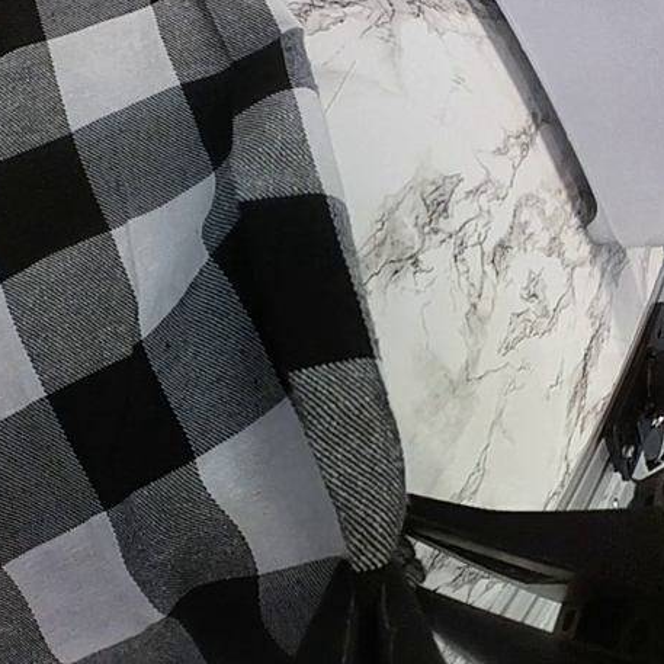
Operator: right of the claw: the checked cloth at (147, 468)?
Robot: No.
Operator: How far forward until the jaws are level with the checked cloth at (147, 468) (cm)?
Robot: 4.4
